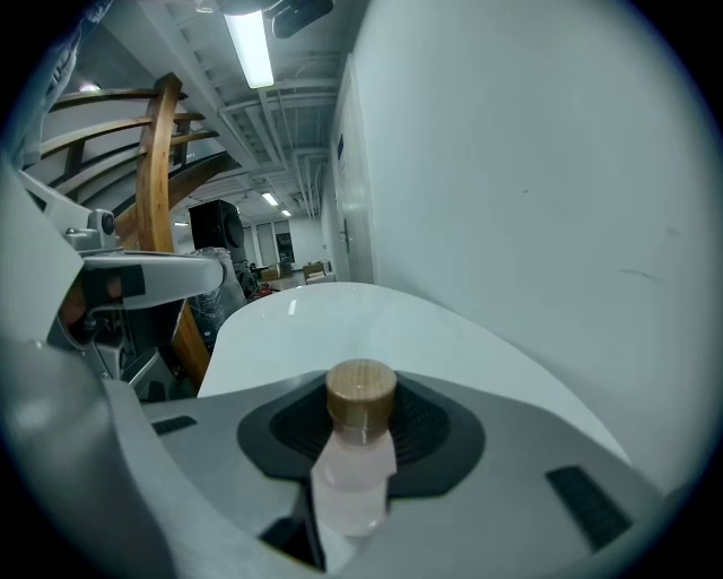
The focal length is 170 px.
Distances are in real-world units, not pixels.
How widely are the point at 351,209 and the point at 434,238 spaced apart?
2.273ft

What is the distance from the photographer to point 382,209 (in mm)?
494

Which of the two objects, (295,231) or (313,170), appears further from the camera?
(295,231)

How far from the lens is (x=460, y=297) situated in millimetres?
260

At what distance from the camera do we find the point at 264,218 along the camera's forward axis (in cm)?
272.8

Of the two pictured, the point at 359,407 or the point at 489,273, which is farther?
the point at 489,273

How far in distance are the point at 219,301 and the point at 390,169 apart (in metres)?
1.089

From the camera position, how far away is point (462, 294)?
0.255 metres

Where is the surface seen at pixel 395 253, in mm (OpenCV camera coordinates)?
(94, -101, 471)

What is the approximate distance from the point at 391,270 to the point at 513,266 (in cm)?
38.1

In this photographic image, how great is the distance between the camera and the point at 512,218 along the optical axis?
0.477 feet

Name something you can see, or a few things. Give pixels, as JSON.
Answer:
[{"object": "small clear bottle", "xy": [358, 458]}]

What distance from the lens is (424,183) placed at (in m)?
0.280

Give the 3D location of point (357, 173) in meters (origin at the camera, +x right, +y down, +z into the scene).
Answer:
(-0.021, -0.496, 0.648)

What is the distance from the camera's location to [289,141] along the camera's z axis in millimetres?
1127

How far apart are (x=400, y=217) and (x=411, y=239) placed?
2.79 inches

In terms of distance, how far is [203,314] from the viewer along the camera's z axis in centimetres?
76.9

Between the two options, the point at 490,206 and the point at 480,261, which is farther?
the point at 480,261
